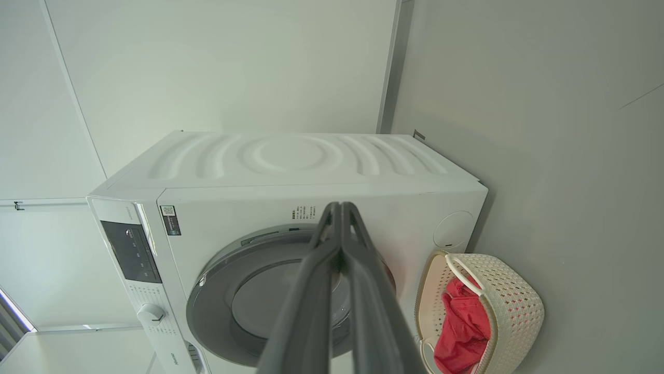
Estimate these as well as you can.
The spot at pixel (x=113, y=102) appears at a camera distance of 863 millimetres.
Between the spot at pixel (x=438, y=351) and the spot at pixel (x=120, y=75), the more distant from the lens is the spot at pixel (x=120, y=75).
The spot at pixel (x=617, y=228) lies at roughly 361 millimetres from the camera.
